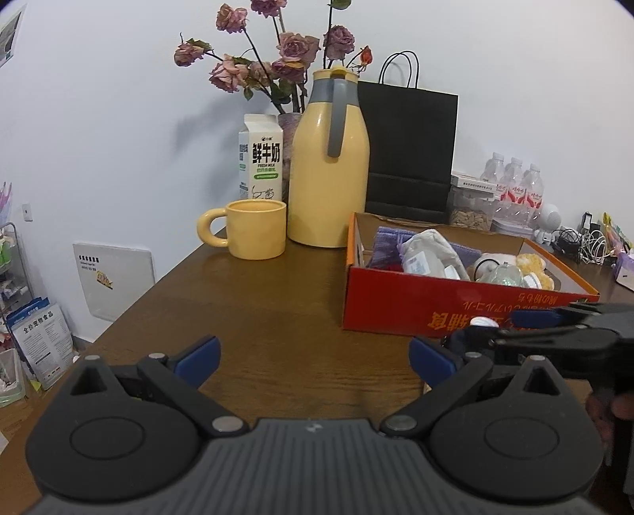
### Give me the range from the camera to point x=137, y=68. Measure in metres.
0.62

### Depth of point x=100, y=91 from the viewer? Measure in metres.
0.64

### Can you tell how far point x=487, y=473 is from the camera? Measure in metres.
0.04

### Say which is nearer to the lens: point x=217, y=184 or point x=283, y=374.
point x=283, y=374

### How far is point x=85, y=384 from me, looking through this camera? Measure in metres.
0.07

